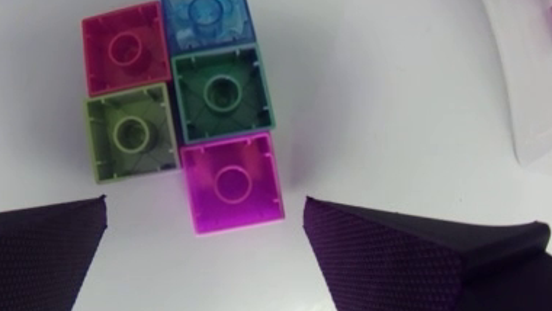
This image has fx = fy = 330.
1. I want to know how far the spot at pixel (48, 26) is from the camera.
a) 5.5 centimeters
b) 1.2 centimeters
c) 2.5 centimeters
d) 11.9 centimeters
d
2. Depth of the spot at pixel (148, 31) from the viewer?
a) 5.2 centimeters
b) 11.1 centimeters
b
3. How much is the distance from the spot at pixel (148, 31) to the spot at pixel (369, 44)?
a) 25.2 centimeters
b) 9.7 centimeters
c) 15.6 centimeters
d) 6.0 centimeters
b
4. Checking: how far is the spot at pixel (345, 6) from my camera right now?
a) 14.1 centimeters
b) 67.6 centimeters
c) 147.9 centimeters
d) 30.9 centimeters
a
5. Which one is more in the foreground, the spot at pixel (369, 44) or the spot at pixel (195, 89)?
a) the spot at pixel (369, 44)
b) the spot at pixel (195, 89)
b
6. Camera distance of the spot at pixel (275, 132)?
a) 3.7 centimeters
b) 13.6 centimeters
c) 1.9 centimeters
d) 7.1 centimeters
b
